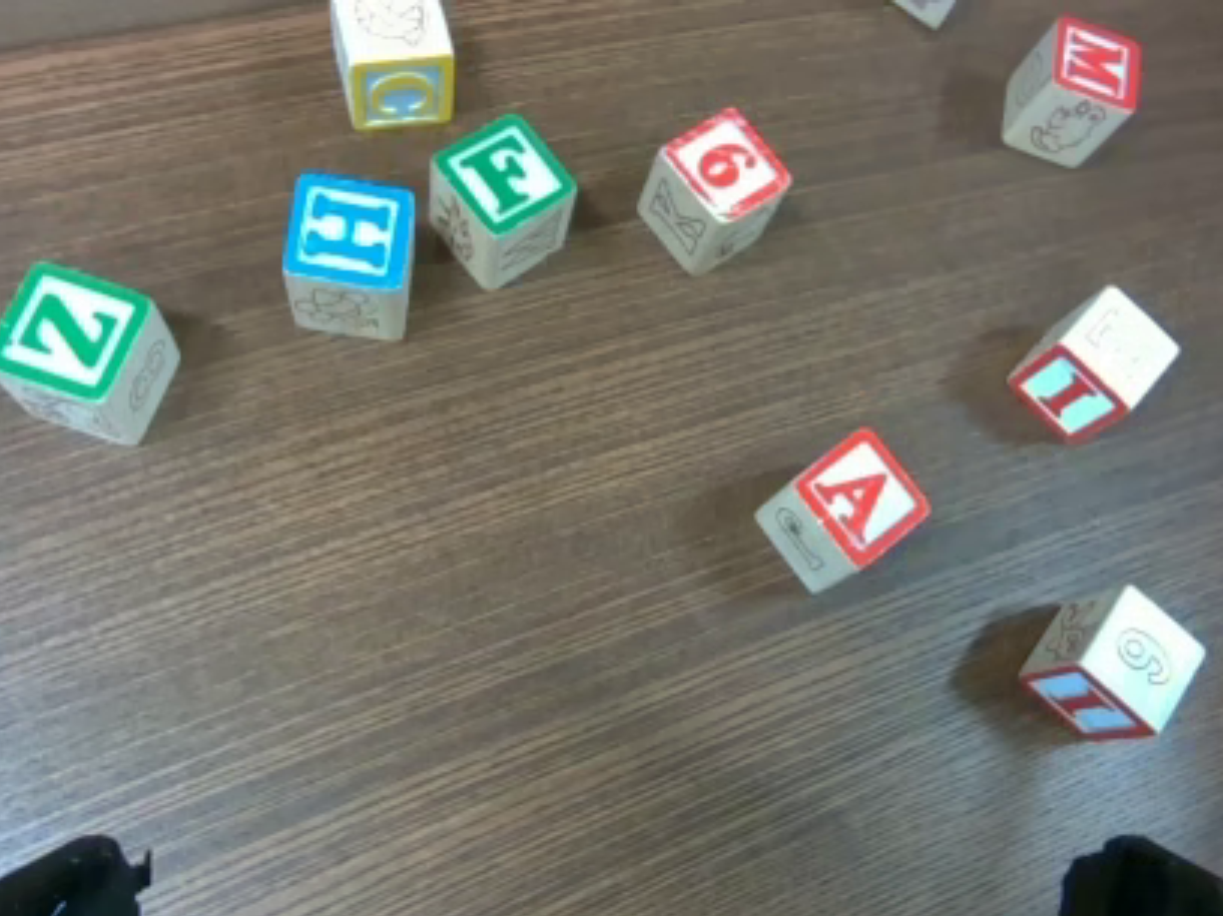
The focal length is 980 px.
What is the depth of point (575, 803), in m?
0.251
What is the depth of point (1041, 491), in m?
0.303
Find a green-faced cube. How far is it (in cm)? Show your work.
Location: (503, 184)
Edge pixels: (457, 144), (546, 257)
Size in the image = sqrt((546 - 457)^2 + (257 - 144)^2) = 144 px
Physical size ≈ 3.9 cm
Distance from the camera = focal length * physical size / size in the image = 980 * 3.9 / 144 = 26.5 cm
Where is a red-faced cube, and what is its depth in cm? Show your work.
Location: (716, 181)
Edge pixels: (656, 236), (766, 147)
Size in the image = sqrt((766 - 656)^2 + (236 - 147)^2) = 141 px
Physical size ≈ 4.0 cm
Distance from the camera = focal length * physical size / size in the image = 980 * 4.0 / 141 = 27.8 cm
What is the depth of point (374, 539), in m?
0.258
